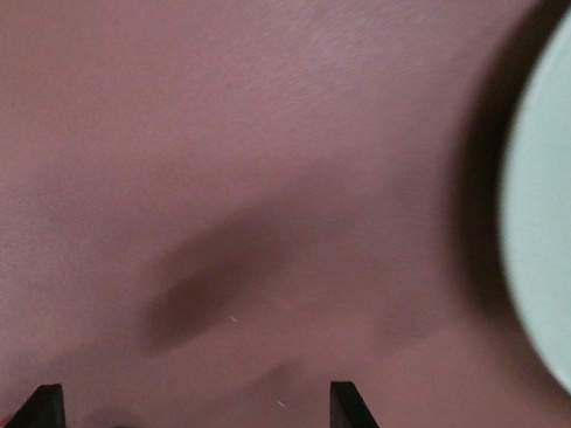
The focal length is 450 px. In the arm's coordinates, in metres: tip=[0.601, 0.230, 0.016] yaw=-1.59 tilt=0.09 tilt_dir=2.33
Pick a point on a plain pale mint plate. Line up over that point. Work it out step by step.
Plain pale mint plate: at (549, 178)
Spot straight below the gripper: (203, 363)
Offset right in the image: about 0.127 m
Offset up in the image: about 0.075 m
Image right, in the arm's axes = (cos(yaw), sin(yaw)) = (cos(-1.59), sin(-1.59)) = (-0.019, -1.000)
Image up, in the arm's axes = (-sin(yaw), cos(yaw)) = (1.000, -0.019)
Move = offset right * image right + offset up * image up = 0.127 * (-0.019, -1.000) + 0.075 * (1.000, -0.019) = (0.073, -0.128) m
New position = tip + move = (0.601, 0.230) + (0.073, -0.128) = (0.674, 0.102) m
Length of the move = sqrt(0.073^2 + (-0.128)^2) = 0.147 m
Lined up before moving (within 0.02 m)? 0.147 >= 0.02, so no
